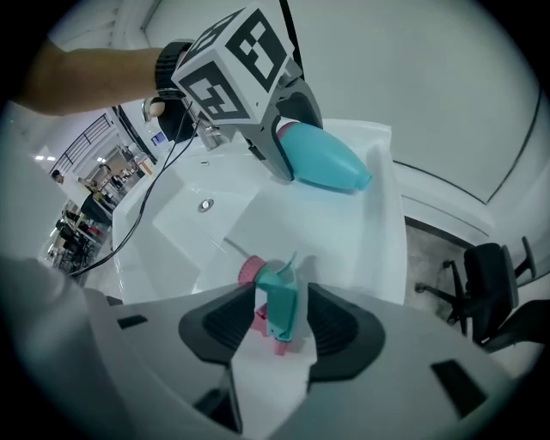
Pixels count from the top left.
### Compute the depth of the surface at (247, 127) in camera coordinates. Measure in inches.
About 4.6 inches

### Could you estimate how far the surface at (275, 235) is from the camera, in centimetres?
About 15.8 centimetres

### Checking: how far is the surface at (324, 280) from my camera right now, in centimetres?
About 12.0 centimetres

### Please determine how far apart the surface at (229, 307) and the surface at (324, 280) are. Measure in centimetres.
About 9.3 centimetres

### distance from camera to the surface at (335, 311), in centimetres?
About 6.3 centimetres

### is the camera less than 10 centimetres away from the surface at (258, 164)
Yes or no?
No

